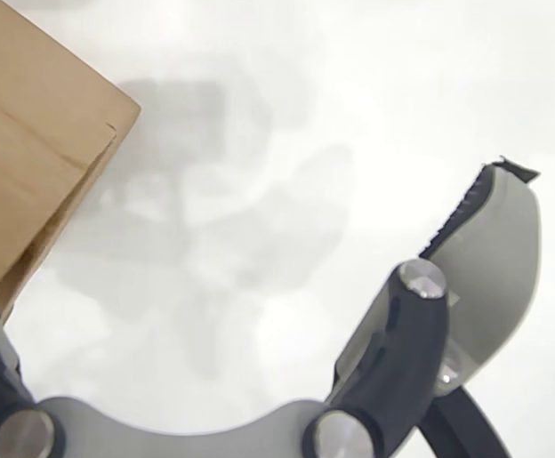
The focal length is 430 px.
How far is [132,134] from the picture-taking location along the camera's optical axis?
185mm

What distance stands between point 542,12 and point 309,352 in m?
0.20

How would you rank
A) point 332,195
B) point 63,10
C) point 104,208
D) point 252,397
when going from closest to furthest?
1. point 63,10
2. point 104,208
3. point 332,195
4. point 252,397

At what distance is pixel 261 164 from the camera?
0.665ft

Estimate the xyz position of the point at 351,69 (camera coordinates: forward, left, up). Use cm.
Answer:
(19.5, -3.2, 7.1)

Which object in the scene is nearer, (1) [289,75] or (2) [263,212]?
(1) [289,75]

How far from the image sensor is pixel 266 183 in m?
0.21

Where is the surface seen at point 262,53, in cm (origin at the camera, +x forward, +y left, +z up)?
(18.4, 0.8, 7.6)

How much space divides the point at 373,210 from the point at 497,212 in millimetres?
127

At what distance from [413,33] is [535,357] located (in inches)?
7.69

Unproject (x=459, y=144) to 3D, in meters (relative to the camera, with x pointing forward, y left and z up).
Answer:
(0.219, -0.086, 0.040)

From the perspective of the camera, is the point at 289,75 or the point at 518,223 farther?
the point at 289,75

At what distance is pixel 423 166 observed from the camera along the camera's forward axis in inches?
8.65

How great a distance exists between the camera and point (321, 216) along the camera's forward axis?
0.717 ft

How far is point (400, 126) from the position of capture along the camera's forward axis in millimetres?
210

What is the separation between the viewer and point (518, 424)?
0.29m

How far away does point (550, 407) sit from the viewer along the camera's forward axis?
28.9cm

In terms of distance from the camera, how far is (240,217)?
21.0 cm

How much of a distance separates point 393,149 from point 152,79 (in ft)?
0.39

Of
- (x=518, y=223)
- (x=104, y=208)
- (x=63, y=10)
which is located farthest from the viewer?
(x=104, y=208)

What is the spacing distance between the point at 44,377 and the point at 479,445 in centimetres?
20.9

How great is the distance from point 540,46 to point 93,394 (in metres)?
0.28

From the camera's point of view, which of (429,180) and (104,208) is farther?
(429,180)
